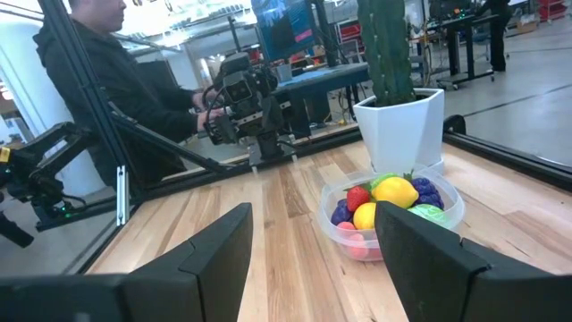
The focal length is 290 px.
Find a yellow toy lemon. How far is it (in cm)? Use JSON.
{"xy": [396, 191], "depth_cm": 35.6}
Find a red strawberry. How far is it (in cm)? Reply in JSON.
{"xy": [358, 195], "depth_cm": 39.2}
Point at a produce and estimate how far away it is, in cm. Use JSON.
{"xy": [430, 197], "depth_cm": 36.4}
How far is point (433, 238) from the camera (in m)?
0.07
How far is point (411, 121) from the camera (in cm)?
44.1
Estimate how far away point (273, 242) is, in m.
0.44
